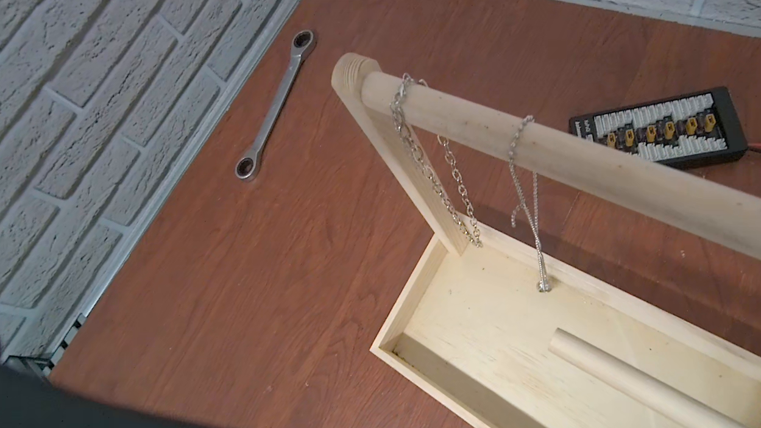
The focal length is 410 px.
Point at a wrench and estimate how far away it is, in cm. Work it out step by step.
Location: (306, 39)
Endpoints: (242, 179), (309, 30)
Apparent size = sqrt((309 - 242)**2 + (179 - 30)**2) = 163 px
True size ~ 22.7 cm
Depth = focal length * true size / apparent size = 410 * 22.7 / 163 = 57.1 cm
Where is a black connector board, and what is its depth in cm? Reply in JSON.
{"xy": [683, 131], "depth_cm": 38.6}
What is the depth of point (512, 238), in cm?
41.4
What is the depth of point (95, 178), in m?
0.561
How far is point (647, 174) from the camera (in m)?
0.151
